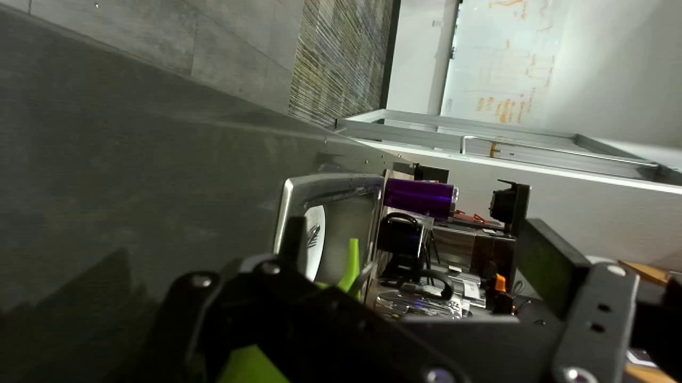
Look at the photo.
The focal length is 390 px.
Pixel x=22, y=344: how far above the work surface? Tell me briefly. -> Pixel x=22, y=344 is 0.0 cm above the work surface.
